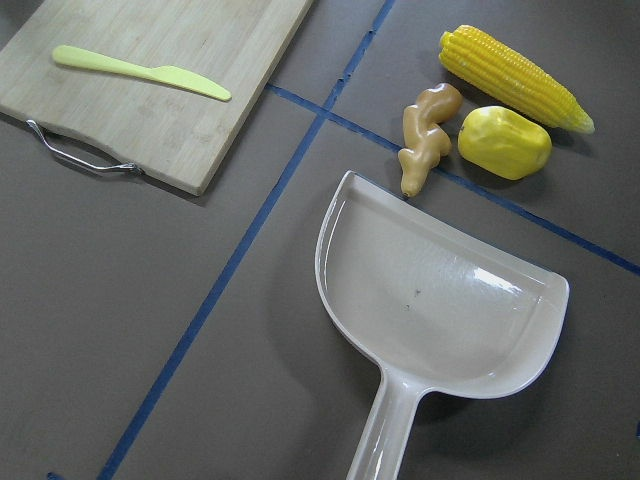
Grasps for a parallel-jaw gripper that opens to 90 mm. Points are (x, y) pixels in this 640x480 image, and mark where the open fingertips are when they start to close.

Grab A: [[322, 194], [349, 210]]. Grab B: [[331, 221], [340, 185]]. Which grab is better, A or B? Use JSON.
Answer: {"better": "A", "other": "too_narrow"}

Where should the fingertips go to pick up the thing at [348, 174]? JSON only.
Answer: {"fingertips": [[321, 197], [348, 211]]}

